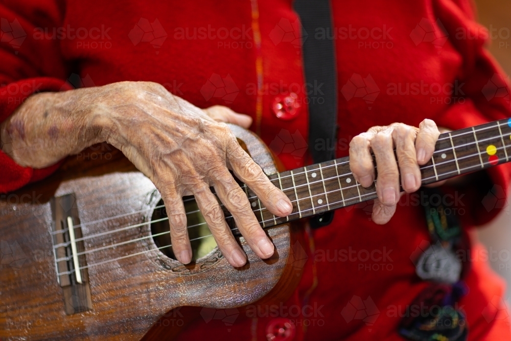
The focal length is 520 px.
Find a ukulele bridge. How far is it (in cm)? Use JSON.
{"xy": [70, 255], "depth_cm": 42.4}
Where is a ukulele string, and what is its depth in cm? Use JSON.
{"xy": [280, 178], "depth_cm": 40.1}
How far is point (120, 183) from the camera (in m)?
0.431
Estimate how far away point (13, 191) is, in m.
0.434
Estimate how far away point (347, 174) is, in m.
0.395
